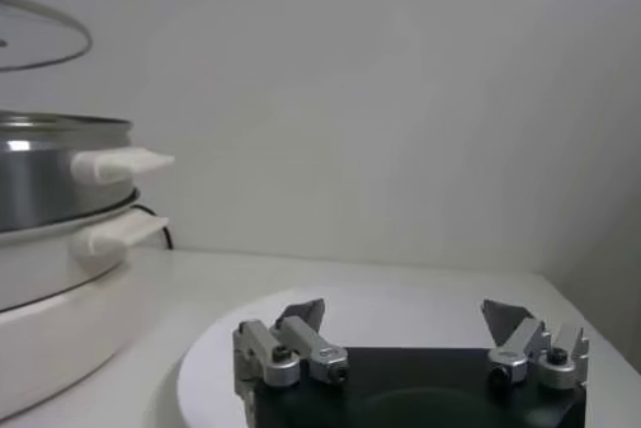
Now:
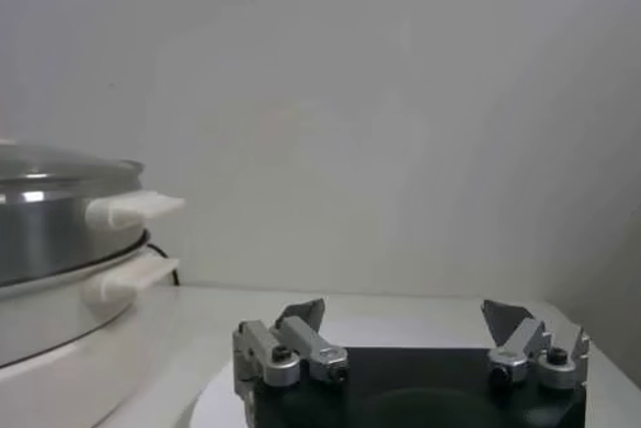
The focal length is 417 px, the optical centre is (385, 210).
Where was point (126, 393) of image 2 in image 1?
[117, 346]
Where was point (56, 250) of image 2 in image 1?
[42, 202]
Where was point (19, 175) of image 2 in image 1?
[4, 123]
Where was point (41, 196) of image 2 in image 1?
[26, 145]
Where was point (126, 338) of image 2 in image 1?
[116, 293]
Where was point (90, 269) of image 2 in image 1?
[78, 223]
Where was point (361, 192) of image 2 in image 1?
[355, 159]
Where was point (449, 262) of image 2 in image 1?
[442, 231]
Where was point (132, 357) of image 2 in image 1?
[123, 312]
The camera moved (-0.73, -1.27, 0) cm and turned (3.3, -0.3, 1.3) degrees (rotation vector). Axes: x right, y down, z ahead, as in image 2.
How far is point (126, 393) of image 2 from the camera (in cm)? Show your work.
Same point in image 1: (117, 346)
Lens distortion: small
With the camera's turn undone = (117, 346) rotated by (-3.3, 0.3, -1.3) degrees = (118, 379)
Disparity in y = 379 - 393 = -14 px
Pixels from centre = 379 - 210 = 169 px
Depth = (focal length × move down - pixels from centre × move ahead) / disparity = (417 × (-1.27) - 169 × 0) / (-14) = (-529.59 - 0) / (-14) = -529.59 / (-14) = 37.8 cm
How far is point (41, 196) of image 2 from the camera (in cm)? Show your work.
Same point in image 1: (26, 145)
Lens distortion: small
With the camera's turn undone = (26, 145) rotated by (-3.3, 0.3, -1.3) degrees = (31, 178)
Disparity in y = 178 - 196 = -18 px
Pixels from centre = 178 - 210 = -32 px
Depth = (focal length × move down - pixels from centre × move ahead) / disparity = (417 × (-1.27) - (-32) × 0) / (-18) = (-529.59 - 0) / (-18) = -529.59 / (-18) = 29.4 cm
